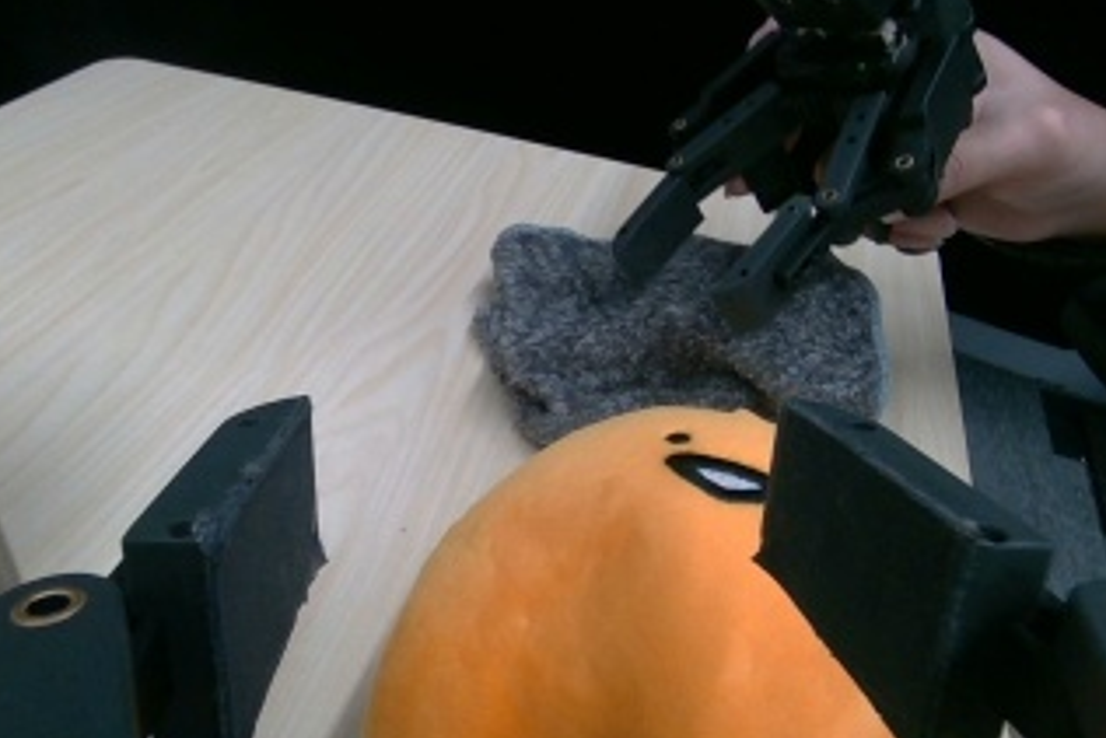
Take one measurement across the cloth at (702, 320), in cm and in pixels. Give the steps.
Real size: about 17.1 cm
Edge pixels: (478, 339), (875, 306)
Size in the image = sqrt((875 - 478)^2 + (339 - 306)^2) = 398 px
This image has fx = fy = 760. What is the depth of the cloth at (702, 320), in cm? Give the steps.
Depth = focal length * real size / size in the image = 760 * 17.1 / 398 = 32.7 cm
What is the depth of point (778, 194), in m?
0.31
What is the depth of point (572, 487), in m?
0.17
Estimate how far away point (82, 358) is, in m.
0.33
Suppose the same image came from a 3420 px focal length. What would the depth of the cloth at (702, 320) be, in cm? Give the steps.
Depth = focal length * real size / size in the image = 3420 * 17.1 / 398 = 146.9 cm
